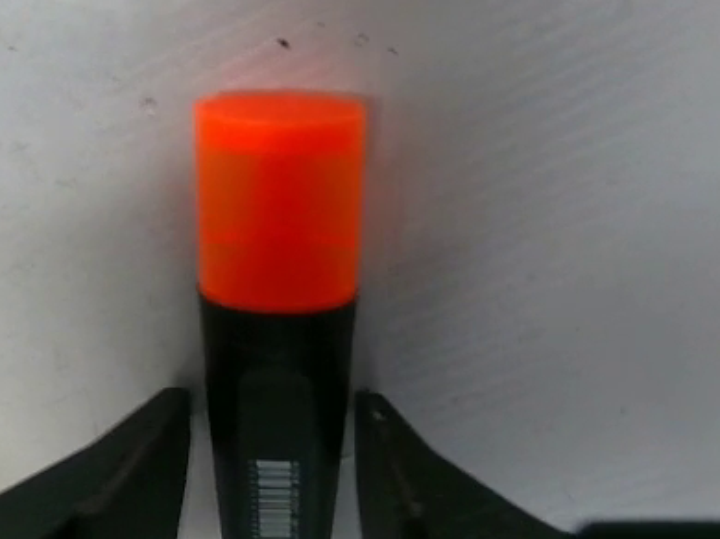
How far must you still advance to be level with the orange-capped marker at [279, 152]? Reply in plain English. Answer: Ignoring sideways offset, the orange-capped marker at [279, 152] is ahead of the fingertips along the approach axis by 0.7cm.
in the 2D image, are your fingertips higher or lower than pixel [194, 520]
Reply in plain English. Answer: In the 2D image, the fingertips appear higher than pixel [194, 520].
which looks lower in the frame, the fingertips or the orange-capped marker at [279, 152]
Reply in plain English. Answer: The fingertips are lower in the frame.
